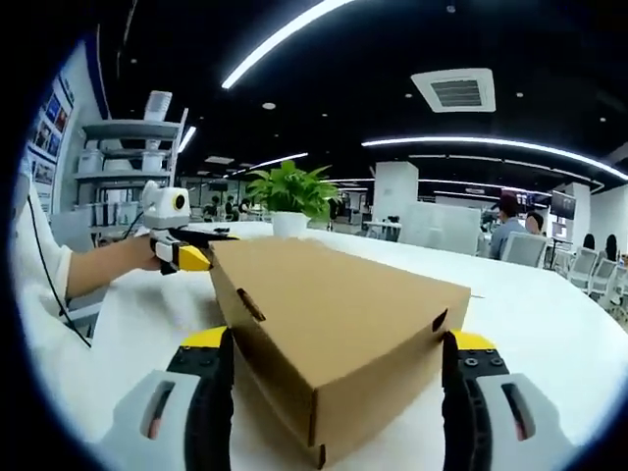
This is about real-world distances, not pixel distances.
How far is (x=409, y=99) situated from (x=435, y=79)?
2.509ft

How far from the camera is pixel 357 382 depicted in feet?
0.205

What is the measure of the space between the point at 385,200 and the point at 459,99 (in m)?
3.245

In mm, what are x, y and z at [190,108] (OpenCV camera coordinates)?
(-2487, -2338, 2491)

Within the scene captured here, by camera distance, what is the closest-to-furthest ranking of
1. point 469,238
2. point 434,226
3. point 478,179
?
point 469,238 < point 434,226 < point 478,179

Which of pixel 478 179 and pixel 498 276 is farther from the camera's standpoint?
pixel 478 179

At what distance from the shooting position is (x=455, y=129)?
2702 millimetres

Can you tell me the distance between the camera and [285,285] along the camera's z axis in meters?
0.139

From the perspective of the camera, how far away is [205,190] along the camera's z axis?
16.811 ft

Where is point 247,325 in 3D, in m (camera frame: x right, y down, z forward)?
(-0.046, 0.048, 0.101)

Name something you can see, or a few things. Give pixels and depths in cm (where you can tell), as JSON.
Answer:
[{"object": "potted green plant", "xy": [289, 197], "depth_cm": 75.4}, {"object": "shoe box", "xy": [334, 324], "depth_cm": 9.2}, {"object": "forearm", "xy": [103, 271]}]

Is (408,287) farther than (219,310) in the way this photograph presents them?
No

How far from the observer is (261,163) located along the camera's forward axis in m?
5.158

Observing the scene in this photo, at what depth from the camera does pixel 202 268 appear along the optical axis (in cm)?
20.4

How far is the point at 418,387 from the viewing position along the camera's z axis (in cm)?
10.0

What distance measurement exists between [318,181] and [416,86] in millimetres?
2351

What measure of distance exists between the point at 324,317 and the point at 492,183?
254.00 inches

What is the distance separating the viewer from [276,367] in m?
0.073
